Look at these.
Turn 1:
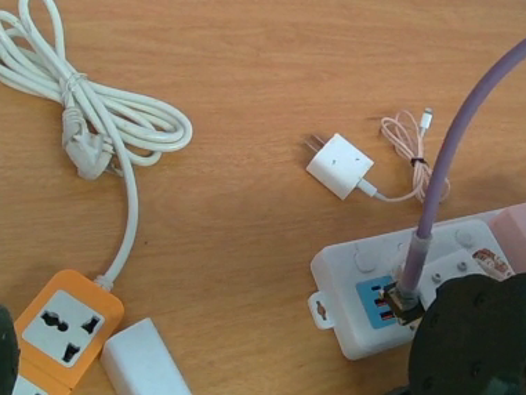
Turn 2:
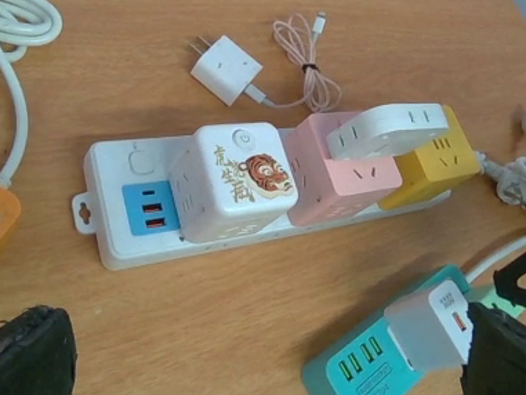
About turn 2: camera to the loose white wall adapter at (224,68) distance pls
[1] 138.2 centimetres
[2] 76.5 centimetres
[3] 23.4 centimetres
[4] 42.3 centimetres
4
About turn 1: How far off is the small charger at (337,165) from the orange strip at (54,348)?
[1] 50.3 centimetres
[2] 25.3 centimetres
2
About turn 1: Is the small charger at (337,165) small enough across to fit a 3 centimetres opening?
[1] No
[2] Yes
1
